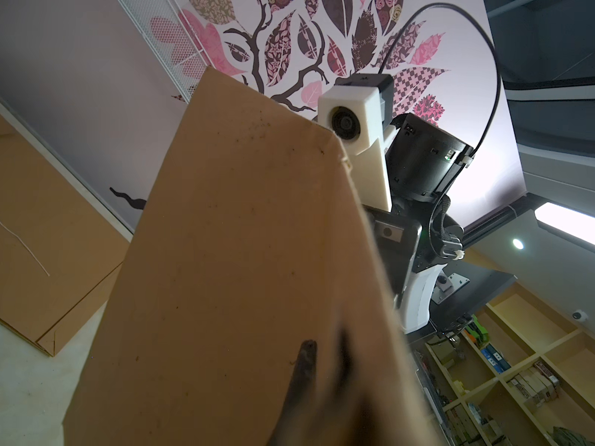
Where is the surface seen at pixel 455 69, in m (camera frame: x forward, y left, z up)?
(0.550, -0.375, 0.340)

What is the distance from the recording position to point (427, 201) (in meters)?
0.236

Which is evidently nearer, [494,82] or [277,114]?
[277,114]

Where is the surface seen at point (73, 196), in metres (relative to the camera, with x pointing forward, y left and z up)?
(0.503, 0.422, 0.049)

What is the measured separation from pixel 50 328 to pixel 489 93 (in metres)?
0.943

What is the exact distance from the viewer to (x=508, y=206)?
685 mm

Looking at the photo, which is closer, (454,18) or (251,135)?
(251,135)

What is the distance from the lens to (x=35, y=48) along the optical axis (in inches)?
19.57

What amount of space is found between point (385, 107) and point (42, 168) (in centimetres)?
60.7

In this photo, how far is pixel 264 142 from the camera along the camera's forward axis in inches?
4.83

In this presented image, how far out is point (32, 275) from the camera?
0.383 meters

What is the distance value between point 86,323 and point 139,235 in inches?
14.99

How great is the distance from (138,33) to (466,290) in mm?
942

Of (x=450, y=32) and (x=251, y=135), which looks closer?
(x=251, y=135)

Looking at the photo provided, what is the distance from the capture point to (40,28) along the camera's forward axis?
0.487 m

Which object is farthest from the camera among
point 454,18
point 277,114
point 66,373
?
point 454,18

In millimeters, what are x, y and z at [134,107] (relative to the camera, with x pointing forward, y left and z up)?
(548, 344, 230)

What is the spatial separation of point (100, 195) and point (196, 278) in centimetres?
64.3

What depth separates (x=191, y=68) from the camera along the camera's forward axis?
0.526 m

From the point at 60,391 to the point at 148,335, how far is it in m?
0.336

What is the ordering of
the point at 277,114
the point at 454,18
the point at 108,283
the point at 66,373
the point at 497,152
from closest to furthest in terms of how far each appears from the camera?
the point at 277,114
the point at 66,373
the point at 108,283
the point at 454,18
the point at 497,152

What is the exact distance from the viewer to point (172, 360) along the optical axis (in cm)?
13.0

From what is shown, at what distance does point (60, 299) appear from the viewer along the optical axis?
1.307 feet
